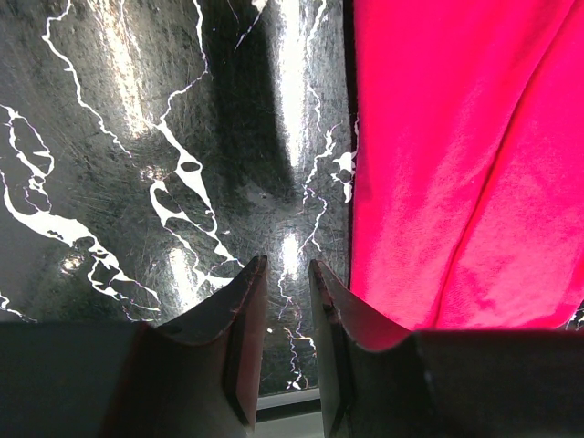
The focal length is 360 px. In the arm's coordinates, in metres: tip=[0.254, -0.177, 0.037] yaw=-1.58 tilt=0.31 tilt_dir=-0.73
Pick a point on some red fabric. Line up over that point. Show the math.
Red fabric: at (469, 228)
Spot straight below the gripper: (277, 227)
Gap right in the picture ≈ 0.099 m
Gap up in the picture ≈ -0.006 m
Picture right, in the arm's axes = (cos(yaw), sin(yaw)) = (cos(-1.58), sin(-1.58)) = (-0.009, -1.000)
Picture up, in the arm's axes = (-sin(yaw), cos(yaw)) = (1.000, -0.009)
Move = gap right × picture right + gap up × picture up = 0.099 × (-0.009, -1.000) + (-0.006) × (1.000, -0.009) = (-0.007, -0.099) m
Target = tip + move = (0.254, -0.177) + (-0.007, -0.099) = (0.247, -0.276) m
Distance to move = √((-0.007)² + (-0.099)²) = 0.099 m
Lined up before moving (within 0.02 m)? 0.099 ≥ 0.02, so no
